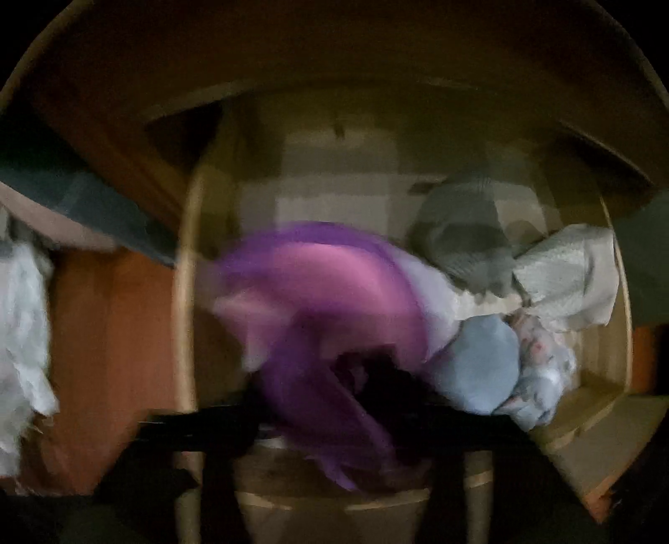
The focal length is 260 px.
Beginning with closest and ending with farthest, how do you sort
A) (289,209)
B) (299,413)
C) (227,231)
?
(299,413) → (227,231) → (289,209)

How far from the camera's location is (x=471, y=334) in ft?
0.519

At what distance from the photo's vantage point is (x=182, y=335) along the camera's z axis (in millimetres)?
129

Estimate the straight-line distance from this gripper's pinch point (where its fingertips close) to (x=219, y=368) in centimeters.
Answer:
8.4

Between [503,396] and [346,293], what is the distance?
13.4 cm

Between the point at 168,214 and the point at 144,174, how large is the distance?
0.049m

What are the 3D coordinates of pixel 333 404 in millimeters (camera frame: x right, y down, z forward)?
(0, 42, 83)

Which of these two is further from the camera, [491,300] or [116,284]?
[116,284]

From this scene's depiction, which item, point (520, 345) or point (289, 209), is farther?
point (289, 209)

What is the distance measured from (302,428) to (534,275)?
0.684 ft

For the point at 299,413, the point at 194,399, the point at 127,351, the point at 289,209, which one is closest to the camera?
the point at 299,413

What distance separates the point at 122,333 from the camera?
1.538 ft

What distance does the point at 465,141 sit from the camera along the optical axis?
227 mm

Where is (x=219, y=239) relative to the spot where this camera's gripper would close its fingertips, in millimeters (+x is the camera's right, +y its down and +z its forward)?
(-82, -67, 43)

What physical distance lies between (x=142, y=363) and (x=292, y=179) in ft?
1.768

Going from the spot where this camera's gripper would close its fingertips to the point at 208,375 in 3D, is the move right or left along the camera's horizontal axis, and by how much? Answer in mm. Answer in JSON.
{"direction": "left", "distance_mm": 79}

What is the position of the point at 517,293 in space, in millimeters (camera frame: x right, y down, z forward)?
(169, 9, 192)

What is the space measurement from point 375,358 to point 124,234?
0.198m

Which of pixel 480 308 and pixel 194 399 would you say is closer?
pixel 194 399

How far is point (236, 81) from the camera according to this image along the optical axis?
0.071 m

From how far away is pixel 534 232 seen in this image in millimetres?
207

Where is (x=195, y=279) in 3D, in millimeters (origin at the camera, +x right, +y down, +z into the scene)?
(-82, -3, 140)

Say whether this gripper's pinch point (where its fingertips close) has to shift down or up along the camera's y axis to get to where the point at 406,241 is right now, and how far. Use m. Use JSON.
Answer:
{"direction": "up", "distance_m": 0.071}

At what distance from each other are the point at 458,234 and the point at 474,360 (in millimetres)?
91

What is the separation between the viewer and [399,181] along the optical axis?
221mm

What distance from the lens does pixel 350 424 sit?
8.0 centimetres

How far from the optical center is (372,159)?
22.6 cm
